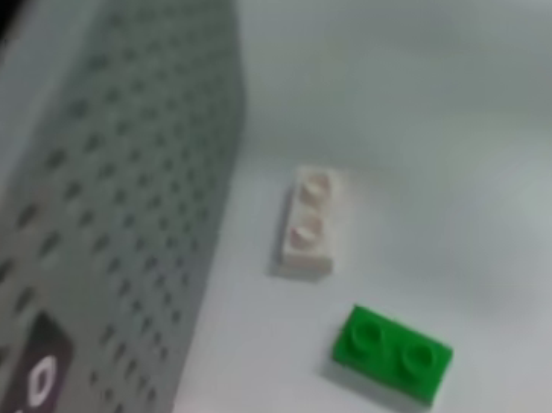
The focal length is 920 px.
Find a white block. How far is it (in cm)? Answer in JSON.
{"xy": [306, 248], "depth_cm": 27.7}
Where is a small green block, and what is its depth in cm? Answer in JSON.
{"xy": [380, 348], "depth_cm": 25.9}
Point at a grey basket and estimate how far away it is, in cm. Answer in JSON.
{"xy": [69, 207], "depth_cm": 16.0}
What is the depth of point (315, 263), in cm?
28.0
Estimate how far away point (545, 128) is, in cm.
31.0
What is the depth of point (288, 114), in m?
0.32
